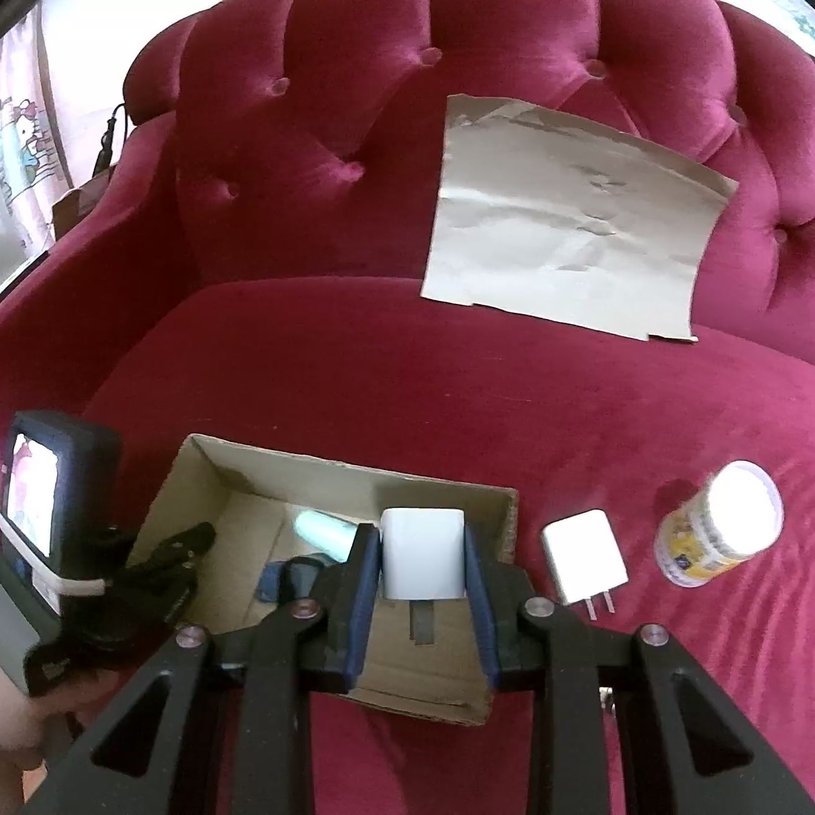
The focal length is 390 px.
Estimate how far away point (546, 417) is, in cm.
29.1
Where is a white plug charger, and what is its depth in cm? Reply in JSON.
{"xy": [585, 563], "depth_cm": 20.4}
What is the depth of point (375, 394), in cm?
31.7
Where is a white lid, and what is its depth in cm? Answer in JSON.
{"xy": [720, 525], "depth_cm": 15.8}
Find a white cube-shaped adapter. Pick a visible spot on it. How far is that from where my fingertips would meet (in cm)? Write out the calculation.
Where the fingertips would meet: pixel (424, 541), depth ≈ 12.9 cm
White cube-shaped adapter: pixel (422, 550), depth ≈ 11.3 cm
Forward = object depth − fingertip depth = 11.3 − 12.9 = -1.6 cm
Right of the fingertips ≈ -0.1 cm
Down from the fingertips ≈ -0.2 cm
Straight-line distance = √(forward² + right² + down²) = √((-1.6)² + (-0.1)² + (-0.2)²) = 1.6 cm
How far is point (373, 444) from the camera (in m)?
0.287
